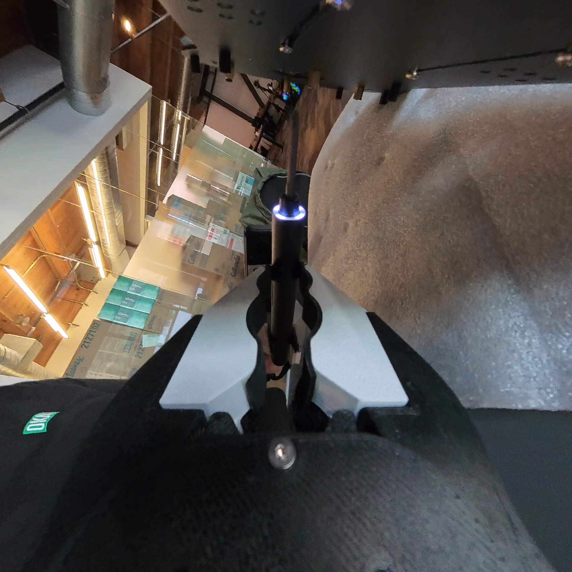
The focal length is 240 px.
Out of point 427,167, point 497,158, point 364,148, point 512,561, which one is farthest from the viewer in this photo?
point 364,148

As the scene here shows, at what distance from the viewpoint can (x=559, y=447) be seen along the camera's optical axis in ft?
0.203

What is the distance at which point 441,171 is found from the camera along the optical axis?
123 millimetres

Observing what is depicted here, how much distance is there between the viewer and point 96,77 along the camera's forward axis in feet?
7.562

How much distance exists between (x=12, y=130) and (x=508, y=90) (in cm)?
340.4

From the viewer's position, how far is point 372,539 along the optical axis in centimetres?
4.0

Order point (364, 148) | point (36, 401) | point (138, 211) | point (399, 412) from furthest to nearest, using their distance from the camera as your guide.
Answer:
point (138, 211) → point (36, 401) → point (364, 148) → point (399, 412)

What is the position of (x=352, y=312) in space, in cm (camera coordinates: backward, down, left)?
(-9.5, 1.1, -2.6)

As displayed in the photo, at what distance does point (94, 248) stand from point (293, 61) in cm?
487.1

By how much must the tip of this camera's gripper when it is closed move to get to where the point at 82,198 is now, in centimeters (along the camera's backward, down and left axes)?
(-285.4, -107.9, 255.4)

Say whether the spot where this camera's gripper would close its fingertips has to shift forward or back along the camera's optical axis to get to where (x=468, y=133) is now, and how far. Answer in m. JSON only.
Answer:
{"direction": "back", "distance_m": 0.038}

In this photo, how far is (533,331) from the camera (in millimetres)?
73

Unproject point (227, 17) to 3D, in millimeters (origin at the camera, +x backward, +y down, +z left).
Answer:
(-77, -86, 19)

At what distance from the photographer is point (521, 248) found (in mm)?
83

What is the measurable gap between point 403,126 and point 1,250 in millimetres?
2667

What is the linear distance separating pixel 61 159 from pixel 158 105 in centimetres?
189.2

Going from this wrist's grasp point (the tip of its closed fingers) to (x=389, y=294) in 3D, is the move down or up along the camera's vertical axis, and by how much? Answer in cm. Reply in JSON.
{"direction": "down", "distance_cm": 1.8}

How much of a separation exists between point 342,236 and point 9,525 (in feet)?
1.171

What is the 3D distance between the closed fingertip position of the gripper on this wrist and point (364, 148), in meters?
0.134

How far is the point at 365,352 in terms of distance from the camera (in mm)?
78

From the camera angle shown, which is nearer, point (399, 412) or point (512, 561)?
point (512, 561)

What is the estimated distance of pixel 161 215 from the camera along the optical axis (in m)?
2.509

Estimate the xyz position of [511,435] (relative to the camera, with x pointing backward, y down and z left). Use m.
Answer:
(-0.070, 0.044, -0.066)

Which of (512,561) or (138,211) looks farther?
(138,211)

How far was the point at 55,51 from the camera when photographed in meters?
2.607

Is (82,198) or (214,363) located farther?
(82,198)

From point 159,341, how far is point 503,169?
2268 millimetres
